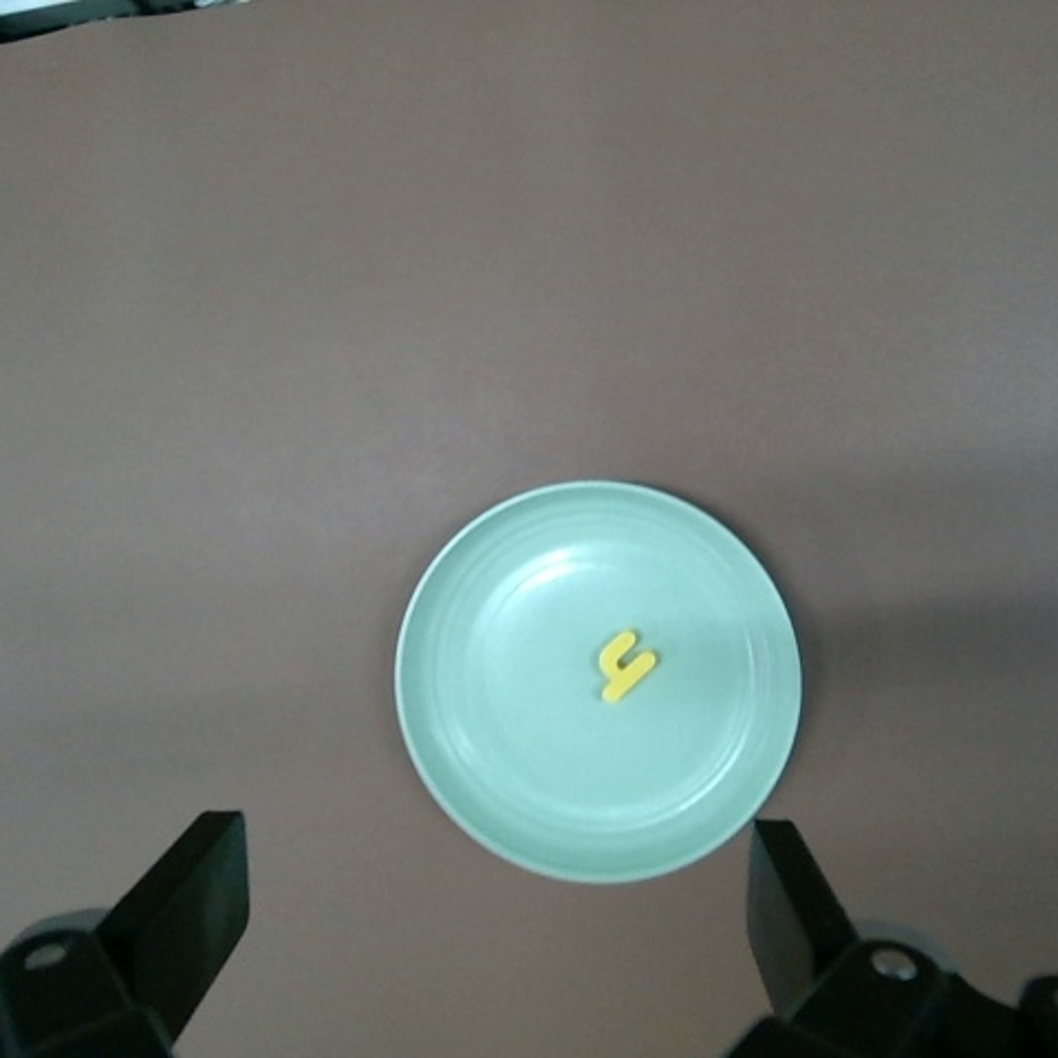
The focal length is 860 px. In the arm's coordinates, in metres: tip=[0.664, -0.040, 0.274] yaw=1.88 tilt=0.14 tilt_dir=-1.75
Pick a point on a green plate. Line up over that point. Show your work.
Green plate: at (598, 679)
Spot straight below the gripper: (599, 646)
Offset right in the image: about -0.001 m
Offset up in the image: about -0.017 m
Image right, in the arm's axes = (cos(yaw), sin(yaw)) = (cos(1.88), sin(1.88)) = (-0.304, 0.953)
Image up, in the arm's axes = (-sin(yaw), cos(yaw)) = (-0.953, -0.304)
Move = offset right * image right + offset up * image up = -0.001 * (-0.304, 0.953) + (-0.017) * (-0.953, -0.304) = (0.017, 0.004) m
Goal = tip + move = (0.664, -0.040) + (0.017, 0.004) = (0.681, -0.036) m
Length of the move = sqrt(0.017^2 + 0.004^2) = 0.017 m
Lined up before the move (within 0.02 m)? 0.017 < 0.02, so yes
